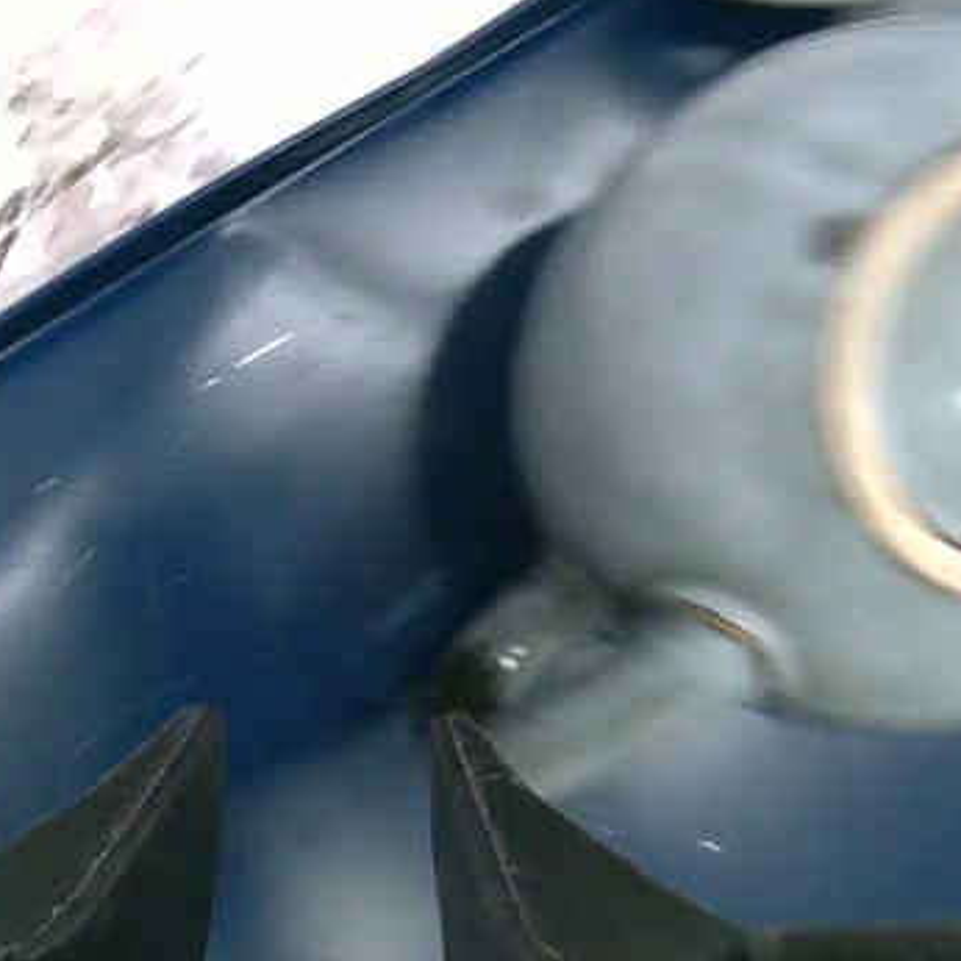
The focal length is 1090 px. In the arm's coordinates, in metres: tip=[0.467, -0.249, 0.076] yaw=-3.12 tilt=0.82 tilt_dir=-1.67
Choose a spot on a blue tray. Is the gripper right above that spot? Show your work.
Blue tray: at (212, 476)
Where the gripper would land: (300, 680)
Gap right in the image ≈ -0.015 m
Gap up in the image ≈ 0.037 m
Image right, in the arm's axes = (cos(yaw), sin(yaw)) = (cos(-3.12), sin(-3.12)) = (-1.000, -0.022)
Image up, in the arm's axes = (-sin(yaw), cos(yaw)) = (0.022, -1.000)
Move = gap right · image right + gap up · image up = -0.015 · (-1.000, -0.022) + 0.037 · (0.022, -1.000) = (0.016, -0.037) m
Target = tip + move = (0.467, -0.249) + (0.016, -0.037) = (0.483, -0.286) m
Length of the move = √(0.016² + (-0.037)²) = 0.040 m
Lined up (within 0.02 m)? 0.040 ≥ 0.02, so no
